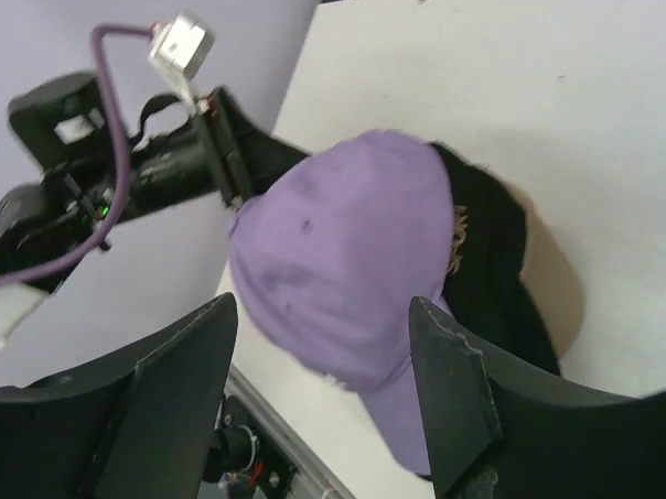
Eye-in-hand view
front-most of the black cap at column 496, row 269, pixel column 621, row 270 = The black cap at column 496, row 269
